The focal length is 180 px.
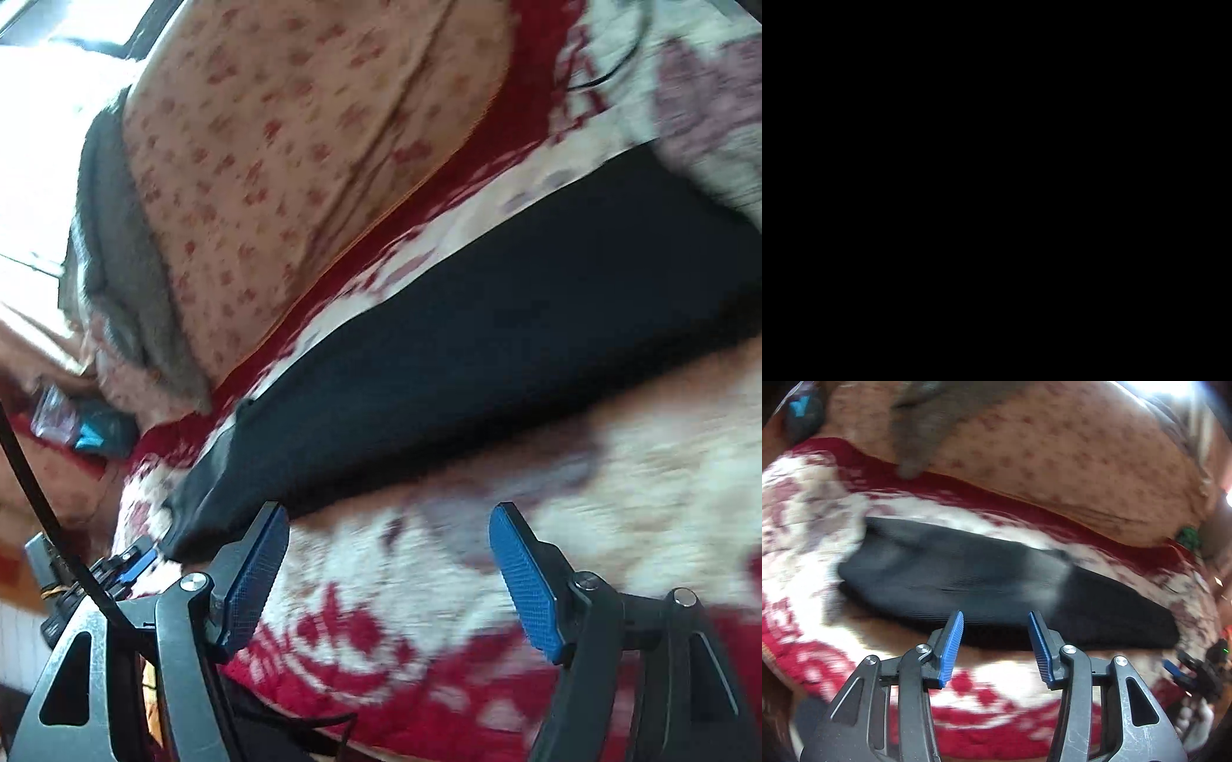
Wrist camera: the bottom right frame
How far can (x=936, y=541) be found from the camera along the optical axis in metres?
0.211

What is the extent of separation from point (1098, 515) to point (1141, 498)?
0.225 meters

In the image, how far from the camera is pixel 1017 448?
0.370m

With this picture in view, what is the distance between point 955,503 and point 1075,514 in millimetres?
317

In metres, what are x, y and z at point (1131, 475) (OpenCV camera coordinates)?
(0.451, -0.324, 0.402)

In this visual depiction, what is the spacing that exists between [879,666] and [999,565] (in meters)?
0.182

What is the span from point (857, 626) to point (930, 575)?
0.344 ft

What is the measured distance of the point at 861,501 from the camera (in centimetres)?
28.5

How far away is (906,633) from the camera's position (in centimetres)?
16.7

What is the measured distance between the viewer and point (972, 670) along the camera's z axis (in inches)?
6.54

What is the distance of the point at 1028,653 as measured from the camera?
190 mm

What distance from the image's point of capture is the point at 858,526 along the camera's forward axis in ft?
0.765

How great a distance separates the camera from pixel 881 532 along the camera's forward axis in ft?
0.604

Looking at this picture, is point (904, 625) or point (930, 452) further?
point (930, 452)

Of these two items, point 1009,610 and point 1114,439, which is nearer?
point 1009,610

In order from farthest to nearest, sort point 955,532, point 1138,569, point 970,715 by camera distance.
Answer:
1. point 1138,569
2. point 955,532
3. point 970,715

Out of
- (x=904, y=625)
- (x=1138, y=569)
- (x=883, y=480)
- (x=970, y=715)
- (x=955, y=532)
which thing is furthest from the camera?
(x=1138, y=569)

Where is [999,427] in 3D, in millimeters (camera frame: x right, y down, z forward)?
(11, -369, 346)

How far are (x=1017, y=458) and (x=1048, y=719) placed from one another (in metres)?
0.508

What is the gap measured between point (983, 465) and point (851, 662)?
1.489 ft

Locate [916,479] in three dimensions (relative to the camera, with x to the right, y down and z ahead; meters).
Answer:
(-0.187, -0.224, 0.362)

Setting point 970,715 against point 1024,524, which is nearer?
point 970,715

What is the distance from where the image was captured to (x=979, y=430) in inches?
13.61
